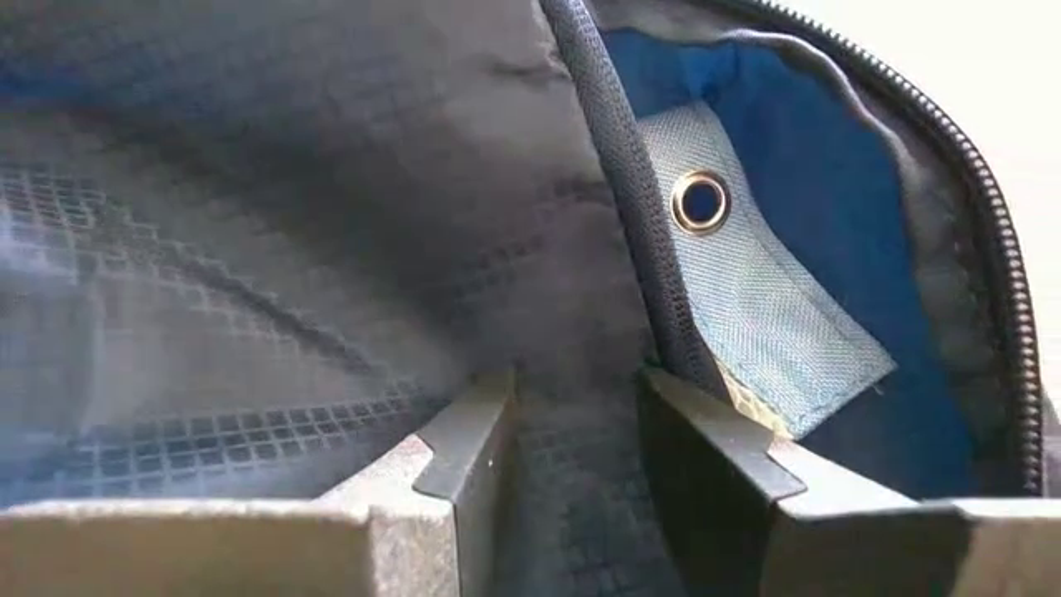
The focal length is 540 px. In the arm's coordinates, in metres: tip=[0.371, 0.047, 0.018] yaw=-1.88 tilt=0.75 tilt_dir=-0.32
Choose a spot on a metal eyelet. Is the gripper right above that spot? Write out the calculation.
Metal eyelet: at (702, 201)
Spot straight below the gripper: (582, 392)
Gap right in the picture ≈ 0.031 m
Gap up in the picture ≈ 0.048 m
Picture right, in the arm's axes = (cos(yaw), sin(yaw)) = (cos(-1.88), sin(-1.88)) = (-0.304, -0.953)
Picture up, in the arm's axes = (-sin(yaw), cos(yaw)) = (0.953, -0.304)
Move = gap right · picture right + gap up · picture up = 0.031 · (-0.304, -0.953) + 0.048 · (0.953, -0.304) = (0.036, -0.044) m
Target = tip + move = (0.371, 0.047) + (0.036, -0.044) = (0.407, 0.003) m
Length of the move = √(0.036² + (-0.044)²) = 0.057 m
Lined up (within 0.02 m)? 0.057 ≥ 0.02, so no
